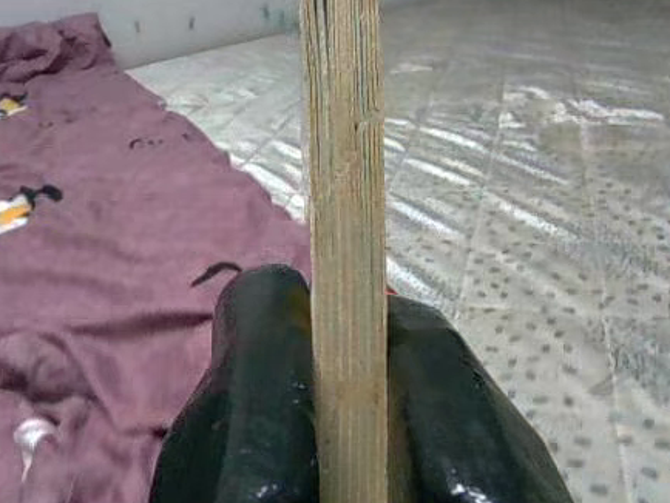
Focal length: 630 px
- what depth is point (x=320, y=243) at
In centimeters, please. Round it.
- It's roughly 7 cm from the lens.
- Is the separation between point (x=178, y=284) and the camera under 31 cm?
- nope
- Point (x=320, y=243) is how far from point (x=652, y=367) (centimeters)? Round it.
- Straight line: 37 cm.
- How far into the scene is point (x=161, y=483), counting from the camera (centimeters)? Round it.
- The depth is 6 cm.
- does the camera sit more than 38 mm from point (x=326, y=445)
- yep
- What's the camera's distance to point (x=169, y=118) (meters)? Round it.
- Its depth is about 0.86 m.
